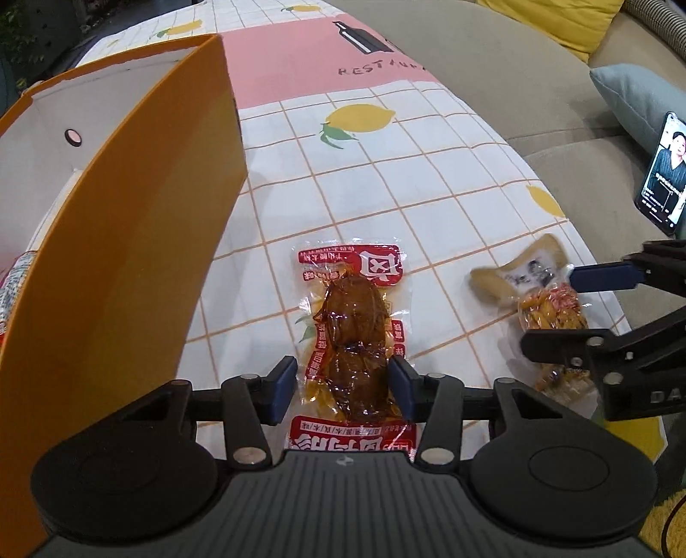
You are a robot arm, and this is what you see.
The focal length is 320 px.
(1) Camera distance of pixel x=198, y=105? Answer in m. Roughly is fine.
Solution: 0.13 m.
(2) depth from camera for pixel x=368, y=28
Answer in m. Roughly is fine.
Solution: 0.40 m.
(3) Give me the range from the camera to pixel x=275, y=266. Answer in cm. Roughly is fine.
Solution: 20 cm.
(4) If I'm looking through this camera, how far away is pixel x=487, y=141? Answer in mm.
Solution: 268 mm.
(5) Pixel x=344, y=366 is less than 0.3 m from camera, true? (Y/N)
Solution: Y.
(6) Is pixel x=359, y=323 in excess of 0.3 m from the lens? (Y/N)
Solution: N.
